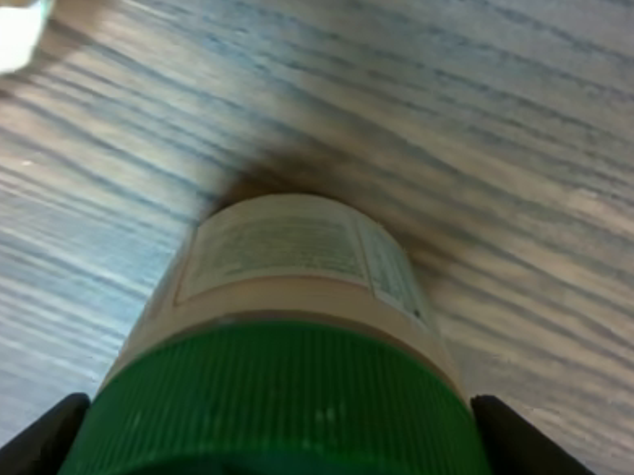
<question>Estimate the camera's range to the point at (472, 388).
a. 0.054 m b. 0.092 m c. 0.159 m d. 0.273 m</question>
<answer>c. 0.159 m</answer>
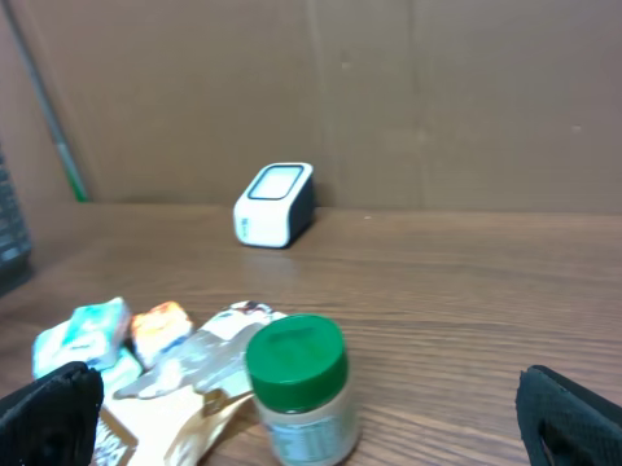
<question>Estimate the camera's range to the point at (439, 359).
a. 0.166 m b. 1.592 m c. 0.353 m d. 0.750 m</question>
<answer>c. 0.353 m</answer>
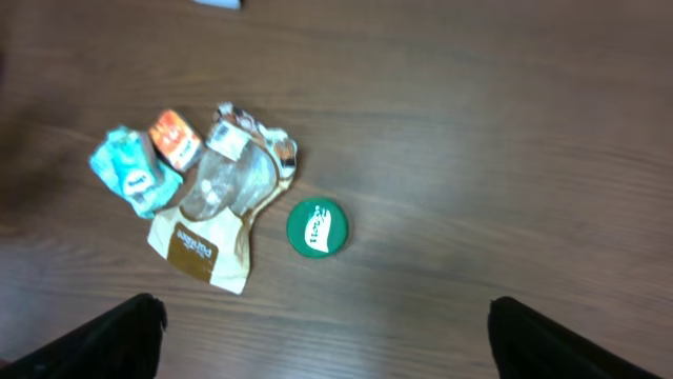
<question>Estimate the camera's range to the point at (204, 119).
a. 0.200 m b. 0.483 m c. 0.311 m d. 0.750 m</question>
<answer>b. 0.483 m</answer>
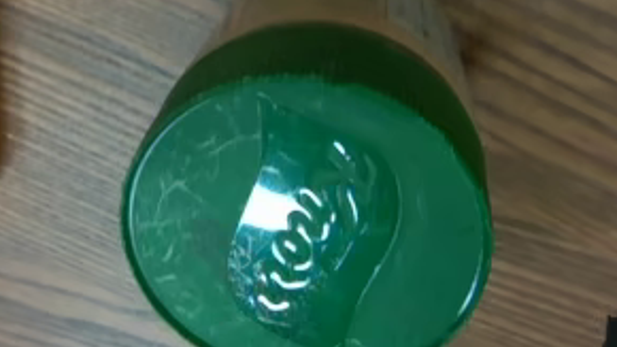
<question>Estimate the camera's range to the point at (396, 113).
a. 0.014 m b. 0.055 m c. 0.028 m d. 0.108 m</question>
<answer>d. 0.108 m</answer>
